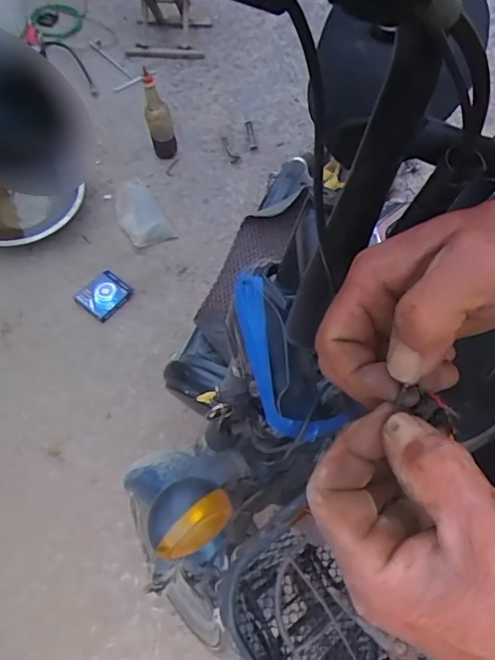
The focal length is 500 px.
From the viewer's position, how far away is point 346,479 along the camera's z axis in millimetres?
201

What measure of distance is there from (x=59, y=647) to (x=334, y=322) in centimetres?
109.1

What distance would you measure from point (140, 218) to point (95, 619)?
3.325 feet

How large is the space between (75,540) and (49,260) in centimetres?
74.4

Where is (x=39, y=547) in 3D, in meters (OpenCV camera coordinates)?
(-0.454, 0.474, 1.094)

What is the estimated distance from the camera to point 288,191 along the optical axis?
0.94m

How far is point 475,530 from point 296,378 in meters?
0.25

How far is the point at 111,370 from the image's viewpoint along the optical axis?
1.31 m

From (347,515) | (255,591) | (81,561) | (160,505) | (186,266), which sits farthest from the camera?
(186,266)

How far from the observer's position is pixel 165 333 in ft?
4.41

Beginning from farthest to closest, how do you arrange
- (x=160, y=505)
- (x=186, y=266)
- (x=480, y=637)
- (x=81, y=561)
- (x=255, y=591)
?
(x=186, y=266) → (x=81, y=561) → (x=255, y=591) → (x=160, y=505) → (x=480, y=637)

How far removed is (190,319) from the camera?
1369 mm

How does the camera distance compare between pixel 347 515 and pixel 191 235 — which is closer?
pixel 347 515

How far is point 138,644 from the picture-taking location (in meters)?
1.01

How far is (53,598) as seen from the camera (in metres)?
1.05

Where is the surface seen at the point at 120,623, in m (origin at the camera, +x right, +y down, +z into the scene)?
(-0.261, 0.604, 1.030)

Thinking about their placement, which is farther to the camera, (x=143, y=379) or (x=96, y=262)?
(x=96, y=262)

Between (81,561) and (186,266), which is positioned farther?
(186,266)

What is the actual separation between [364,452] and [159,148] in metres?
1.55

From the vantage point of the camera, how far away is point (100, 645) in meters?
1.01

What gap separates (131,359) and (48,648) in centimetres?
65.6

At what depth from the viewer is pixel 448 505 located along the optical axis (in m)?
0.17

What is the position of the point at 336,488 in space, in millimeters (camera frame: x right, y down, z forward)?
(36, 63, 200)
